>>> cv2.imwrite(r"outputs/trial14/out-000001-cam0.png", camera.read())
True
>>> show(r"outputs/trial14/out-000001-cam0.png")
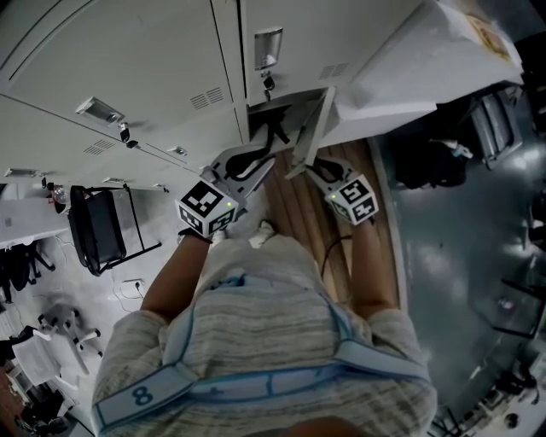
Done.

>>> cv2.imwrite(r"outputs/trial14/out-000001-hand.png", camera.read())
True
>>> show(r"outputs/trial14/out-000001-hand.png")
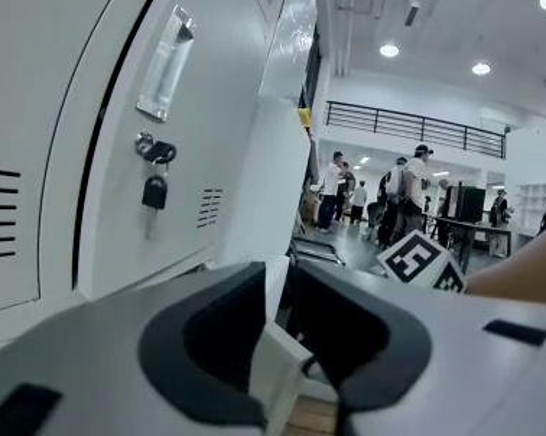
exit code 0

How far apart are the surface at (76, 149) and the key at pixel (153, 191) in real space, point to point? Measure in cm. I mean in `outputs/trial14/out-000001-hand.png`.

7 cm

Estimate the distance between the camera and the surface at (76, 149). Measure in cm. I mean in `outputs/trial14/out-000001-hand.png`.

12 cm

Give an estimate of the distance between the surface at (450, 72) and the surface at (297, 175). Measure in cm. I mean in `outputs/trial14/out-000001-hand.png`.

608 cm

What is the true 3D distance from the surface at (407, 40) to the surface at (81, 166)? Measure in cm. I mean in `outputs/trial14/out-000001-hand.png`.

573 cm

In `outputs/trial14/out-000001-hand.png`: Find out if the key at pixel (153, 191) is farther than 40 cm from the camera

No

